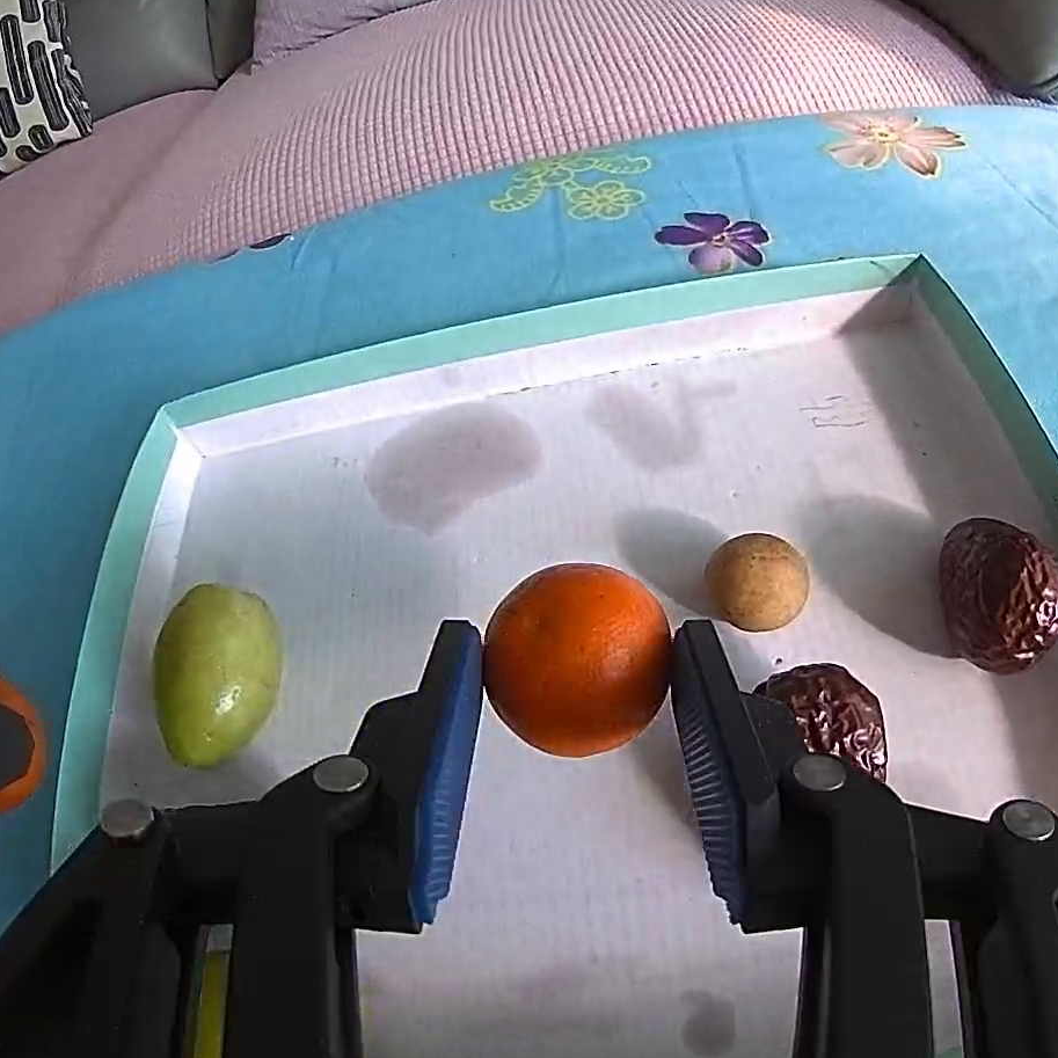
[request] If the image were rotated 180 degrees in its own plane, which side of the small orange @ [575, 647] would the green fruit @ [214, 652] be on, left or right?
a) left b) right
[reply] b
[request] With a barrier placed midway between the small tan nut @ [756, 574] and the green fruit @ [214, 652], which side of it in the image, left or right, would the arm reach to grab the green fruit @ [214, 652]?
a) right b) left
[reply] b
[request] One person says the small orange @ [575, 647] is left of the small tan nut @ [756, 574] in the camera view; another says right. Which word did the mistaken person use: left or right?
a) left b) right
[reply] b
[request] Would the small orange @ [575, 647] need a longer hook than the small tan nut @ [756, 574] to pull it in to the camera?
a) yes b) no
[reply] b
